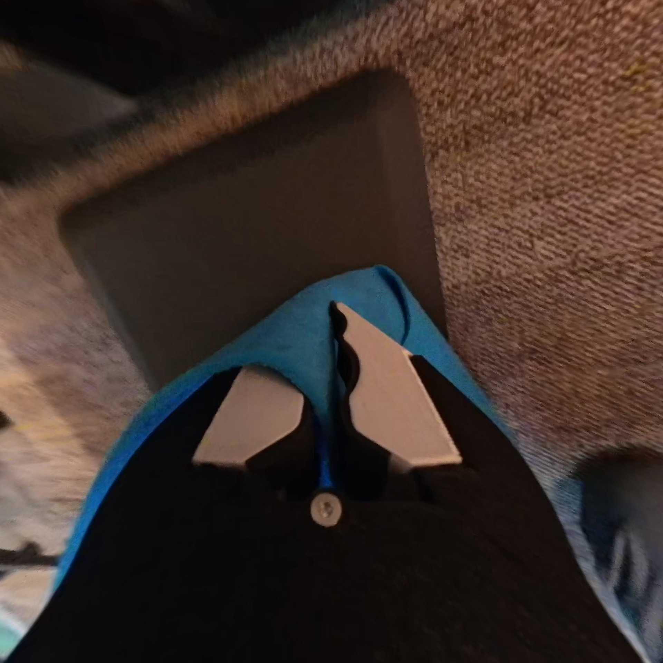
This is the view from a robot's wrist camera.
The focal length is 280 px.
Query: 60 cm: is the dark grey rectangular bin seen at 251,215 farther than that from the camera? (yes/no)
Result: No.
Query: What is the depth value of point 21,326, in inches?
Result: 19.7 in.
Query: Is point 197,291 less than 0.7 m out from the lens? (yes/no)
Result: Yes.
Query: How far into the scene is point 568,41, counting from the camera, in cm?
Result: 23.0 cm.
